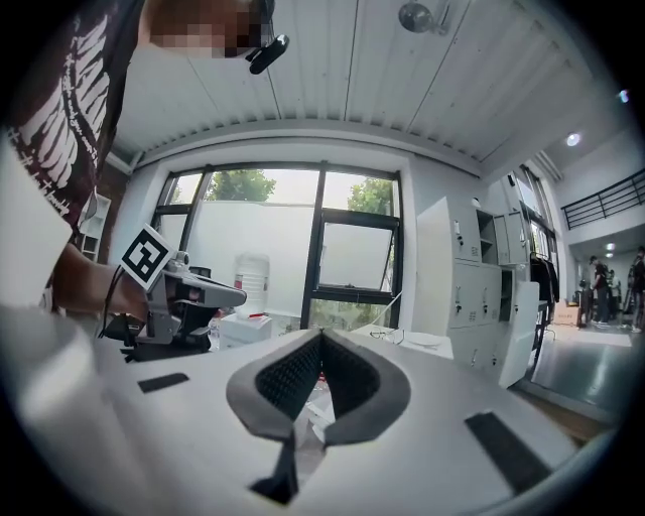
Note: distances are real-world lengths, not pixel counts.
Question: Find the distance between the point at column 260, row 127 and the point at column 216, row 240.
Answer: 4.5 feet

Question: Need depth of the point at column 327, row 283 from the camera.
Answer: 5.8 feet

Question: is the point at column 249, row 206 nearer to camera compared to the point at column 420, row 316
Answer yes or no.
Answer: No

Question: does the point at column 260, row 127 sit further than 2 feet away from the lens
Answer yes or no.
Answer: Yes

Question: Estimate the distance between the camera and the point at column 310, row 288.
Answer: 4.7 feet

